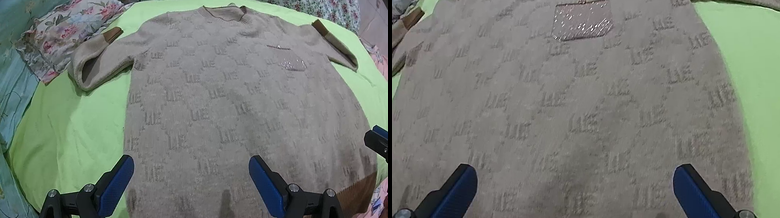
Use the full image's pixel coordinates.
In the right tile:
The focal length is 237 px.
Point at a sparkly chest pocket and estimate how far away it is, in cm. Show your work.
Location: (582, 23)
Edges: (553, 24), (612, 16)
Span in pixels = √((612 - 553)² + (24 - 16)²) = 60 px
Physical span ≈ 8.1 cm
Distance = focal length · physical span / span in pixels = 237 · 8.1 / 60 = 32.0 cm
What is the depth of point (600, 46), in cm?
27.3
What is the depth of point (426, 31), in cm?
41.8
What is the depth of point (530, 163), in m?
0.200
